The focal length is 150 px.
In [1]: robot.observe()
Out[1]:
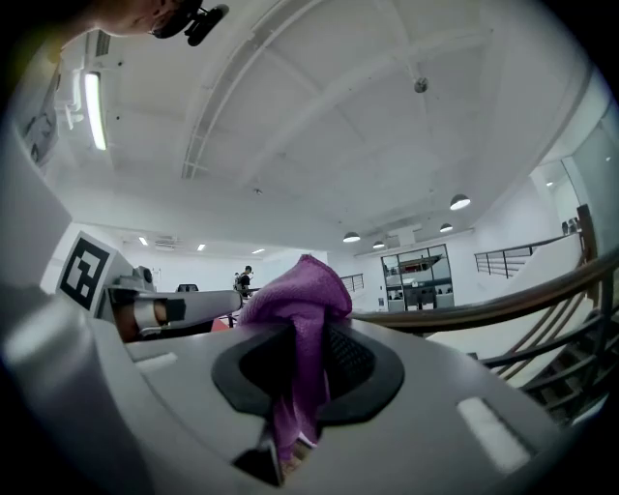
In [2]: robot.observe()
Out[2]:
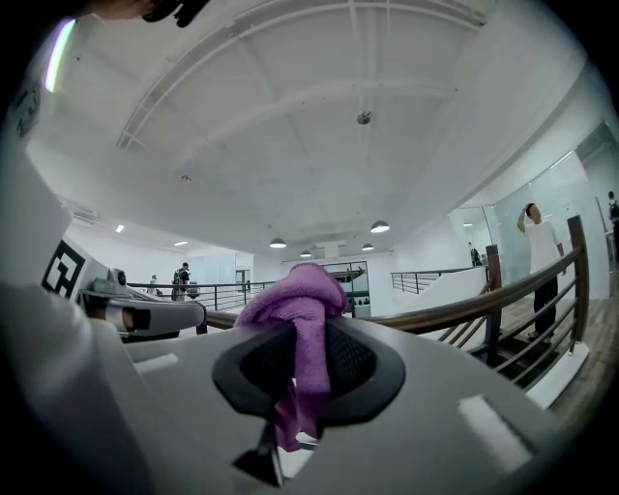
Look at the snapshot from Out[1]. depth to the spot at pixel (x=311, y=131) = 2.19 m
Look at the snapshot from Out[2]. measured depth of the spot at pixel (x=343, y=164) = 3.01 m
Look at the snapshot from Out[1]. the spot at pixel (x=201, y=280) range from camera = 5.89 m
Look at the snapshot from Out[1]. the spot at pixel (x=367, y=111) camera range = 1.83 m
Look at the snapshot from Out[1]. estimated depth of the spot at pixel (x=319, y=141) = 2.44 m
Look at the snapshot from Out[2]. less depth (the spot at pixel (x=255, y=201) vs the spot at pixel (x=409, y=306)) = The spot at pixel (x=409, y=306)
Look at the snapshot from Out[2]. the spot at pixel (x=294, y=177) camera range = 3.39 m
